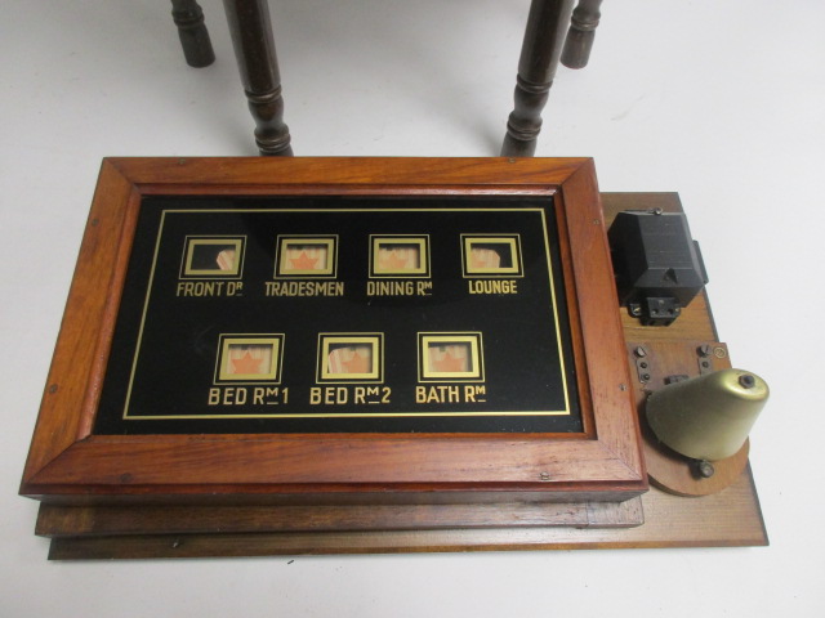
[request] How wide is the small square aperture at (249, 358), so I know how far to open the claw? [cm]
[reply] 3.7
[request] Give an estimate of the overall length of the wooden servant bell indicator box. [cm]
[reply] 36.5
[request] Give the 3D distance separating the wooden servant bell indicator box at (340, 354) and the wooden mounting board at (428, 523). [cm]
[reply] 10.8
